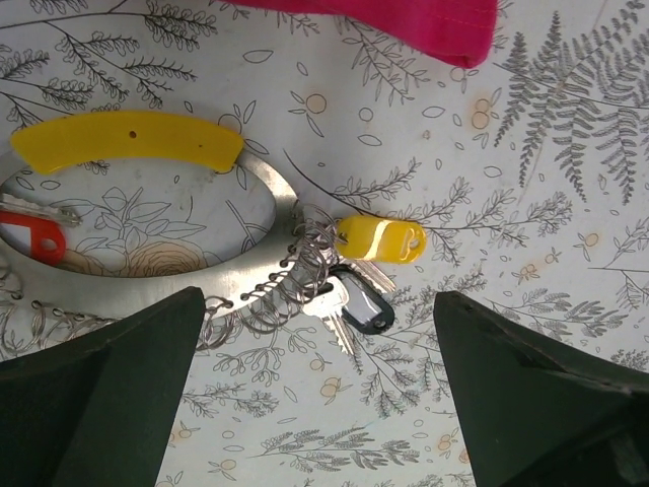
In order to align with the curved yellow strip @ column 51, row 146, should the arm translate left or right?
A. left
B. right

A

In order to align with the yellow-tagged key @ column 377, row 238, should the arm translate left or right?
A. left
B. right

B

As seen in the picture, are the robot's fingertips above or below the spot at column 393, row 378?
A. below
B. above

B

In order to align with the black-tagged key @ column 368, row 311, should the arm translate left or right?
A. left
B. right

B

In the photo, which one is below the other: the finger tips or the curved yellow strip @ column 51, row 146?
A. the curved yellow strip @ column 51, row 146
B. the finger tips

B

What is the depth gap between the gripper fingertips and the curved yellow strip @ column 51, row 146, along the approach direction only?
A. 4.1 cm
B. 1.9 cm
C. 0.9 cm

A

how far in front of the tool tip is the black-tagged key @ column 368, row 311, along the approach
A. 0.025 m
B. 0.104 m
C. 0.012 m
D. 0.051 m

A

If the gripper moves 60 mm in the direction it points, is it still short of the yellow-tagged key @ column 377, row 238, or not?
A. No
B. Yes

A

